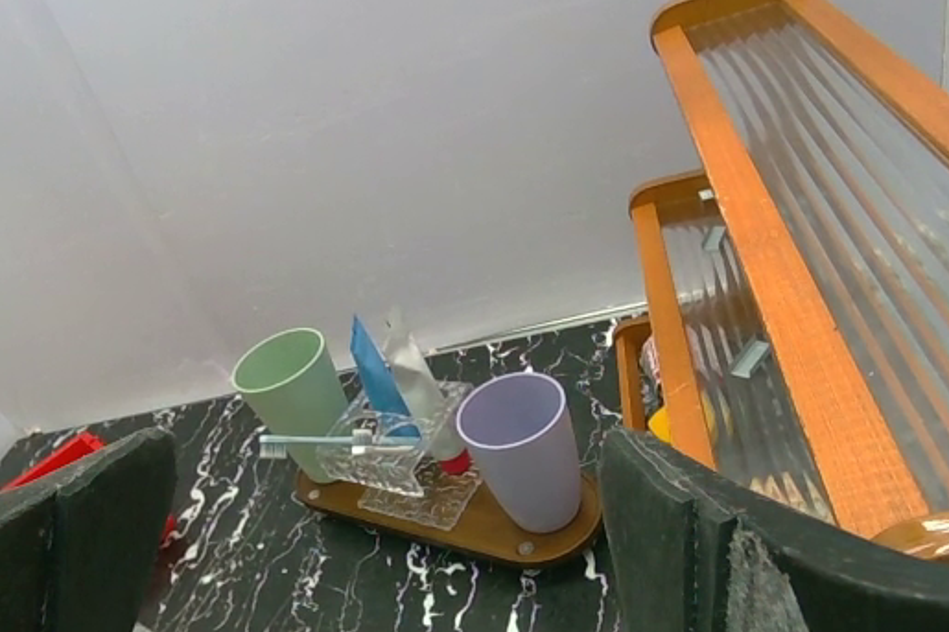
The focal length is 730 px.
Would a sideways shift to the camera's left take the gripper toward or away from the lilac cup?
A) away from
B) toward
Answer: A)
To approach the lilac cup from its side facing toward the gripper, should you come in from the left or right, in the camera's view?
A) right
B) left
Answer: B)
